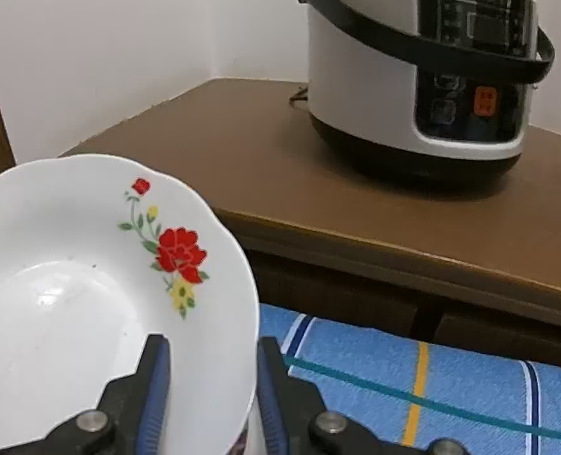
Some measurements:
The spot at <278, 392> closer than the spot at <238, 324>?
Yes
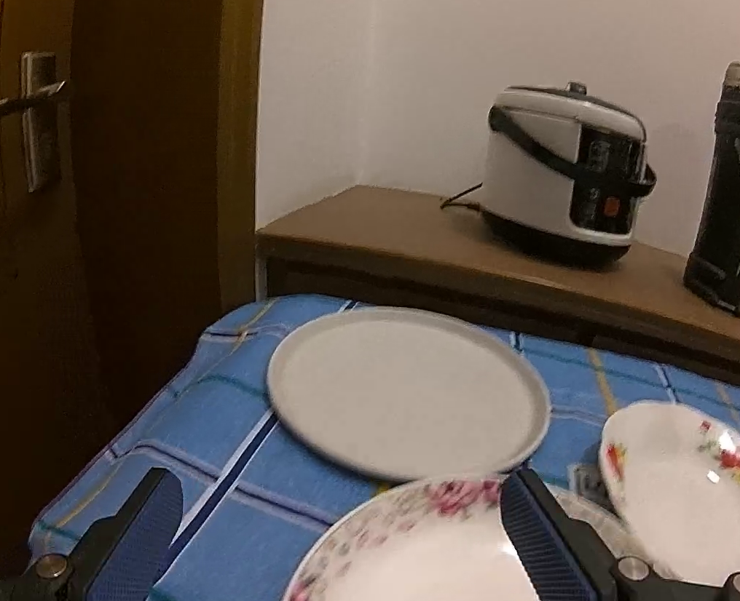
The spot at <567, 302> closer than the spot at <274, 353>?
No
